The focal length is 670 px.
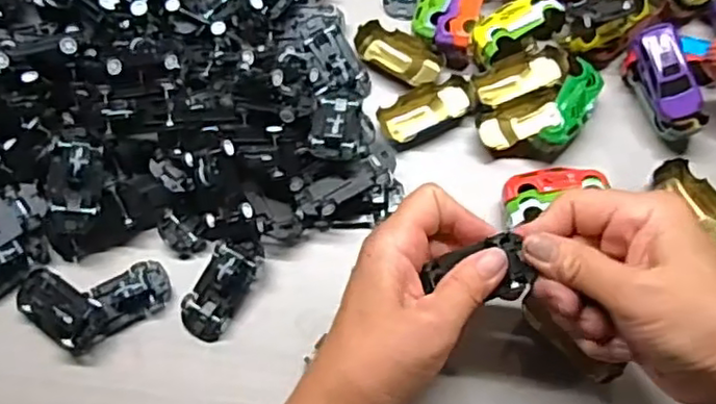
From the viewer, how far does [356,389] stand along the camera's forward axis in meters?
0.292

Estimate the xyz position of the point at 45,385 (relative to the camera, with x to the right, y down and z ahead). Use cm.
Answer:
(-18.7, 11.0, 39.9)

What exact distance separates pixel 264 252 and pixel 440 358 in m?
0.152

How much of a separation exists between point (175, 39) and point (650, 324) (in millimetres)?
345

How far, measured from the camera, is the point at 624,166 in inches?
16.76

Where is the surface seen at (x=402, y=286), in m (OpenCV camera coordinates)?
(0.021, 0.040, 0.315)

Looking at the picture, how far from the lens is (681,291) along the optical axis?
28.2 cm

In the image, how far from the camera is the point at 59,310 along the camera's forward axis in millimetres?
392

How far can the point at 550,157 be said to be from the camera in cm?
42.9

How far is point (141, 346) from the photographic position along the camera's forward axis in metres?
0.401

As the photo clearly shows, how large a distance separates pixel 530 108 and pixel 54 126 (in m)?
0.301

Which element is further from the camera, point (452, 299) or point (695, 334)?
point (452, 299)

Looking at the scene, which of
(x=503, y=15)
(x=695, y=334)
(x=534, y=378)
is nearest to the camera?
(x=695, y=334)

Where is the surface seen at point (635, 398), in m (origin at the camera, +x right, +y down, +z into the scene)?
(0.155, 0.110, 0.372)

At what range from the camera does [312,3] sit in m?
0.484

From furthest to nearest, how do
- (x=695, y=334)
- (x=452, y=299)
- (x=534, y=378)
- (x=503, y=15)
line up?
1. (x=503, y=15)
2. (x=534, y=378)
3. (x=452, y=299)
4. (x=695, y=334)

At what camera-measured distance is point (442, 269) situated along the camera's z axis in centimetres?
34.2

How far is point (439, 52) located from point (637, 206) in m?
0.187

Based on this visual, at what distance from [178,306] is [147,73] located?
146mm

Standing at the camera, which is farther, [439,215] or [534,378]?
[534,378]

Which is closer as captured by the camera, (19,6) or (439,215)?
(439,215)

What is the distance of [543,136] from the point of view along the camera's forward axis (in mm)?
416

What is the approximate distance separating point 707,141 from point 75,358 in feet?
1.374
